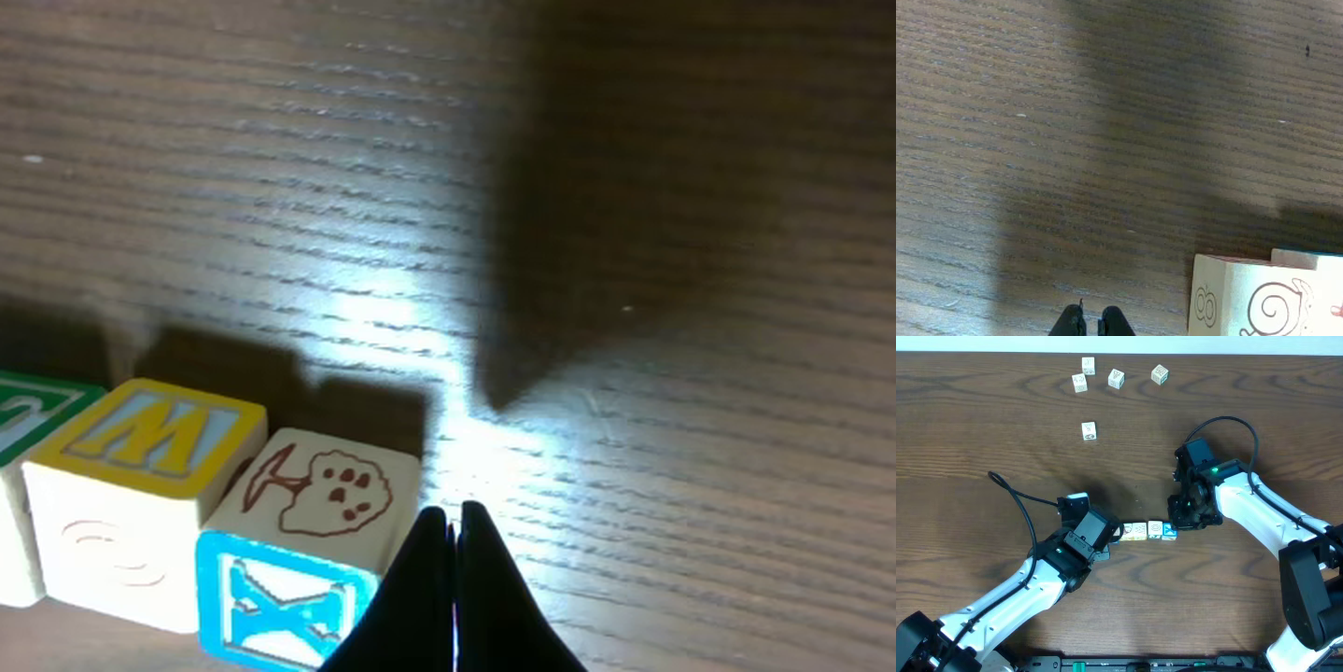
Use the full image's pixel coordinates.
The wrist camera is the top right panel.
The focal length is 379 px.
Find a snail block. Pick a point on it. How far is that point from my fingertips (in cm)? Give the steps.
Where the fingertips would meet: at (1089, 326), depth ≈ 9.5 cm
Snail block: at (1265, 320), depth ≈ 11.1 cm
Forward = object depth − fingertip depth = 11.1 − 9.5 = 1.6 cm
Right of the fingertips ≈ 5.2 cm
Down from the fingertips ≈ 0.4 cm
Total distance = √(forward² + right² + down²) = √(1.6² + 5.2² + 0.4²) = 5.5 cm
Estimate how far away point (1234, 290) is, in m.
0.110
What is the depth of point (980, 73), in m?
0.138
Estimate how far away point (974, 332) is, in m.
0.132
